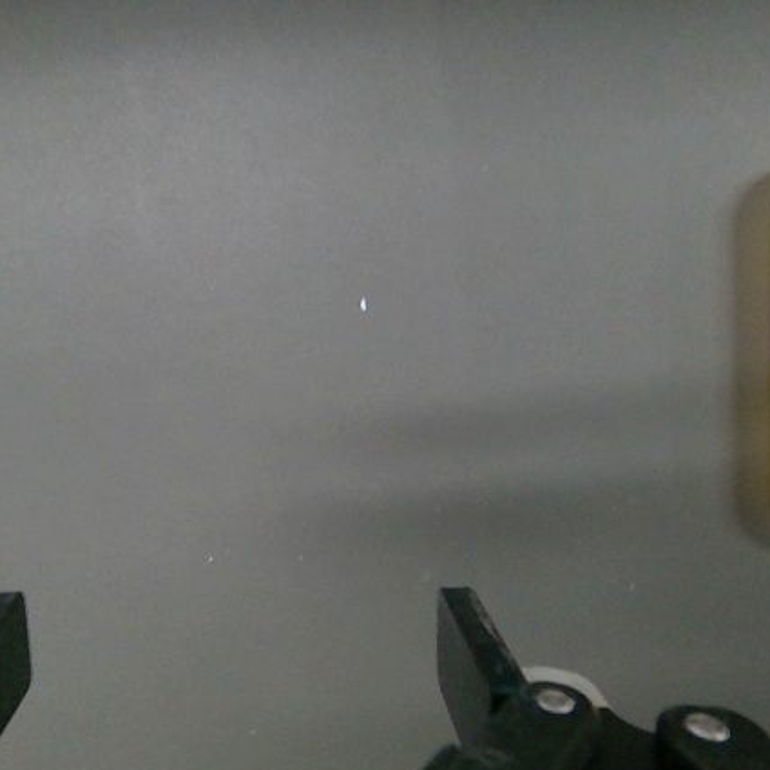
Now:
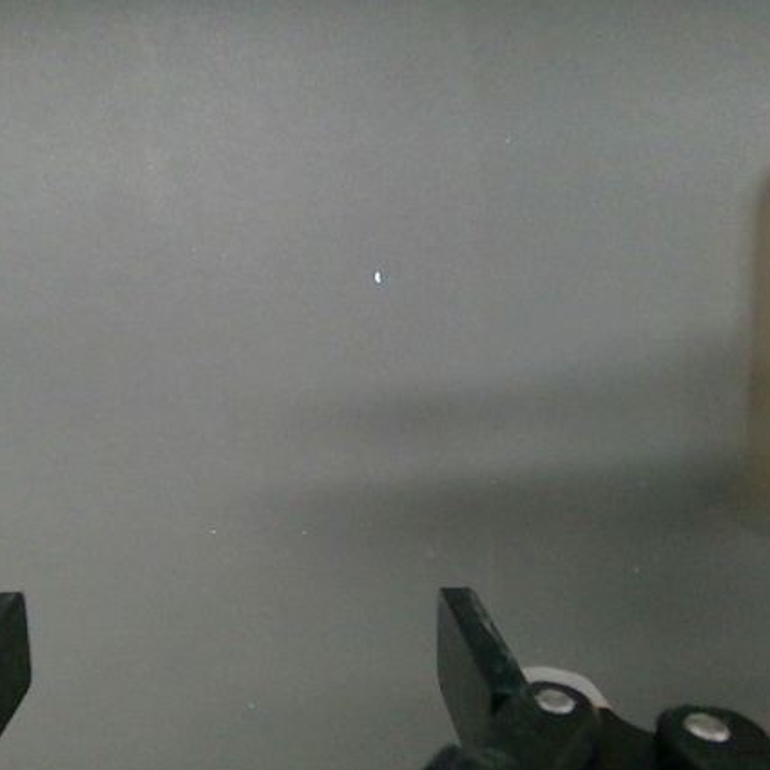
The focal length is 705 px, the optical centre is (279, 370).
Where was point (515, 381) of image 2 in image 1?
[502, 402]
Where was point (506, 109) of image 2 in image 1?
[482, 138]
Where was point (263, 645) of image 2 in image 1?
[264, 670]
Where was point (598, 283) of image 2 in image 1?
[580, 304]
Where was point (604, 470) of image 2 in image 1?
[594, 487]
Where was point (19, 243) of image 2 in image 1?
[14, 282]
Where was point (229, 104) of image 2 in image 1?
[213, 141]
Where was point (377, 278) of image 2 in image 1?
[363, 305]
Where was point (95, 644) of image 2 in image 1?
[98, 672]
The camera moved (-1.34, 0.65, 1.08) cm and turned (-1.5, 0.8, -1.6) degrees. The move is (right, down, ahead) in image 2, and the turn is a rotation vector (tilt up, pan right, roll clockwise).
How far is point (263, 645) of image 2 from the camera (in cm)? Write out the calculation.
Same point in image 1: (264, 670)
Lens distortion: small
Corrected for the turn = (264, 670) rotated by (1.5, -0.8, 1.6) degrees = (246, 648)
Shift in x = 246 - 263 = -17 px
Pixels from centre = 246 - 279 = -33 px
Depth = (focal length * move right - pixels from centre * move ahead) / shift = (705 * (-1.34) - (-33) * 1.08) / (-17) = (-944.7 - (-35.64)) / (-17) = -909.06 / (-17) = 53.5 cm
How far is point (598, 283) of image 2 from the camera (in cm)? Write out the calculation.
Same point in image 1: (580, 304)
Lens distortion: small
Corrected for the turn = (580, 304) rotated by (1.5, -0.8, 1.6) degrees = (571, 294)
Shift in x = 571 - 598 = -27 px
Pixels from centre = 571 - 279 = 292 px
Depth = (focal length * move right - pixels from centre * move ahead) / shift = (705 * (-1.34) - 292 * 1.08) / (-27) = (-944.7 - 315.36) / (-27) = -1260.06 / (-27) = 46.7 cm
